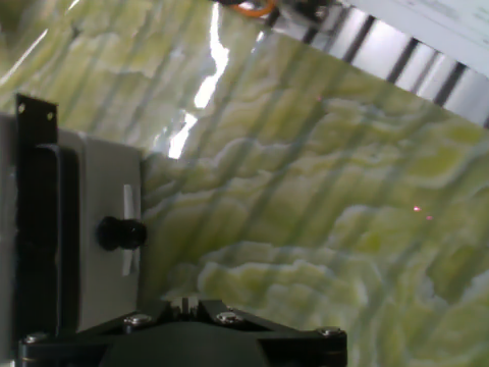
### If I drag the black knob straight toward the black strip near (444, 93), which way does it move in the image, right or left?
Right.

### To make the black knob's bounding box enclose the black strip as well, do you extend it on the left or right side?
Right.

